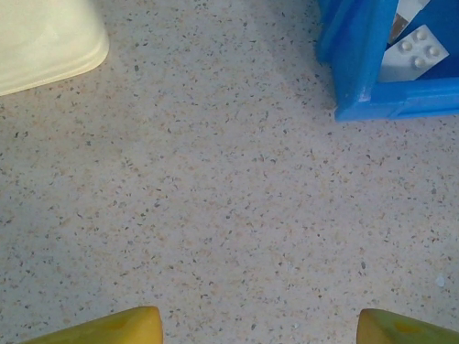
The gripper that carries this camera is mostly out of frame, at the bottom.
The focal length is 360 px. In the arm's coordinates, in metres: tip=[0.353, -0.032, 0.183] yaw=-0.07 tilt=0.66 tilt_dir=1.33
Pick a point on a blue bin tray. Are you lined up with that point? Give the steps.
Blue bin tray: pixel (418, 99)
Spot straight below the gripper: (229, 285)
Offset right in the picture ~ 0.122 m
Offset up in the picture ~ 0.127 m
Picture right, in the arm's axes = (cos(yaw), sin(yaw)) = (cos(-0.07), sin(-0.07)) = (0.998, -0.070)
Picture up, in the arm's axes = (-sin(yaw), cos(yaw)) = (0.070, 0.998)
Move = offset right * picture right + offset up * picture up = 0.122 * (0.998, -0.070) + 0.127 * (0.070, 0.998) = (0.131, 0.118) m
New position = tip + move = (0.353, -0.032) + (0.131, 0.118) = (0.484, 0.086) m
Distance to move = sqrt(0.131**2 + 0.118**2) = 0.176 m
Lined up (within 0.02 m)? 0.176 >= 0.02, so no
